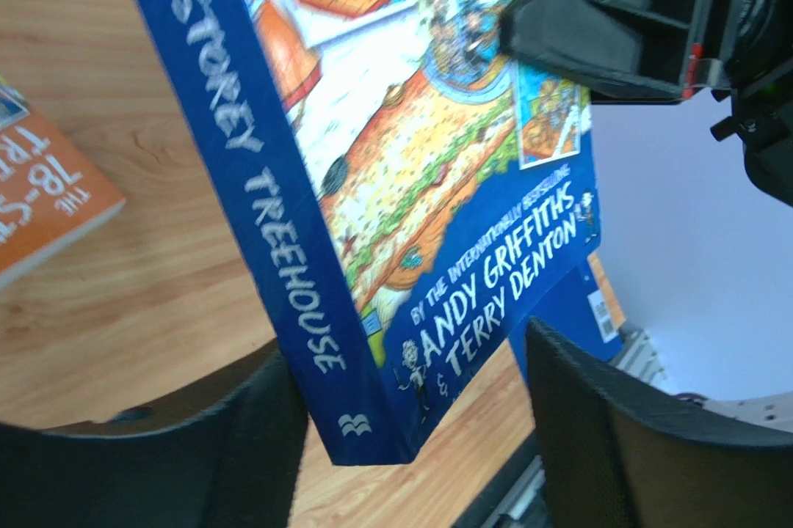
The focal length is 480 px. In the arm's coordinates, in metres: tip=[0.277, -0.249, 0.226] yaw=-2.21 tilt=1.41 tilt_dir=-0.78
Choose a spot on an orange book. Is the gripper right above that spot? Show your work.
Orange book: at (31, 195)
Going straight down, the gripper lands at: (421, 328)
Offset right in the image ≈ -0.115 m
Offset up in the image ≈ 0.094 m
Image right, in the arm's axes = (cos(yaw), sin(yaw)) = (cos(-2.21), sin(-2.21)) = (-0.597, -0.803)
Image up, in the arm's axes = (-sin(yaw), cos(yaw)) = (0.803, -0.597)
Move = offset right × image right + offset up × image up = -0.115 × (-0.597, -0.803) + 0.094 × (0.803, -0.597) = (0.144, 0.036) m
Target = tip + move = (0.277, -0.249) + (0.144, 0.036) = (0.421, -0.213) m
Length of the move = √(0.144² + 0.036²) = 0.148 m
Lined up (within 0.02 m)? 0.148 ≥ 0.02, so no
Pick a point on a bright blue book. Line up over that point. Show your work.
Bright blue book: at (393, 145)
Going straight down, the gripper lands at: (421, 328)
Offset right in the image ≈ -0.044 m
Offset up in the image ≈ 0.022 m
Image right, in the arm's axes = (cos(yaw), sin(yaw)) = (cos(-2.21), sin(-2.21)) = (-0.597, -0.803)
Image up, in the arm's axes = (-sin(yaw), cos(yaw)) = (0.803, -0.597)
Move = offset right × image right + offset up × image up = -0.044 × (-0.597, -0.803) + 0.022 × (0.803, -0.597) = (0.044, 0.022) m
Target = tip + move = (0.277, -0.249) + (0.044, 0.022) = (0.321, -0.227) m
Length of the move = √(0.044² + 0.022²) = 0.049 m
Lined up already (within 0.02 m)? 0.049 ≥ 0.02, so no
